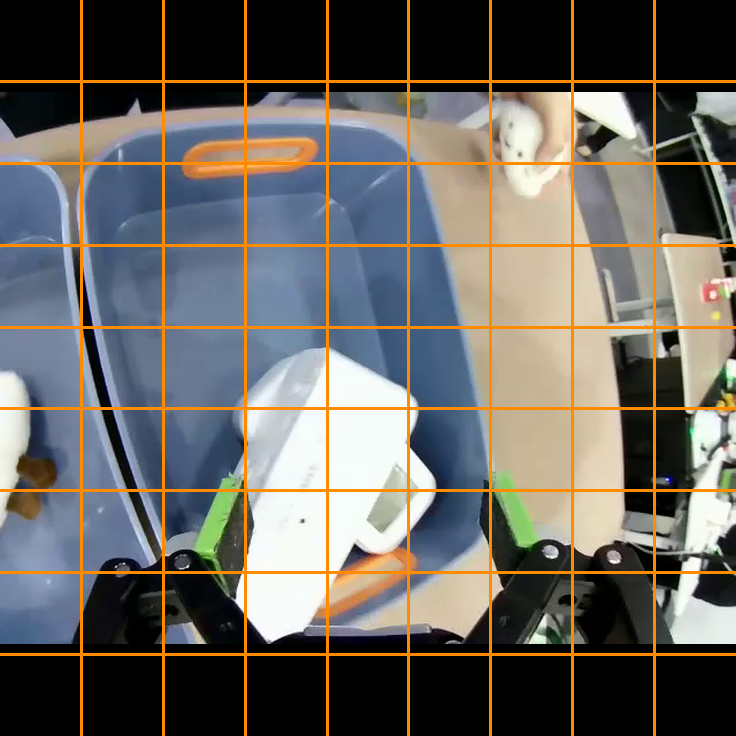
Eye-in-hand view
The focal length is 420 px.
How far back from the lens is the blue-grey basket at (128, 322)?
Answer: Approx. 23 cm.
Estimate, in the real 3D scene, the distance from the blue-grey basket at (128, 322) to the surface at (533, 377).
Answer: Approx. 39 cm.
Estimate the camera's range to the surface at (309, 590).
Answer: Approx. 21 cm.
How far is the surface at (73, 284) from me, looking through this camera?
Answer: Approx. 14 cm.
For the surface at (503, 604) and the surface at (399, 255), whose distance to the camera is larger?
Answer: The surface at (399, 255).
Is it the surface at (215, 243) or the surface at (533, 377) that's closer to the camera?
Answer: The surface at (215, 243).
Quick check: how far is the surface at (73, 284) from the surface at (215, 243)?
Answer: Approx. 13 cm.
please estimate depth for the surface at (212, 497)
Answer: Approx. 25 cm.
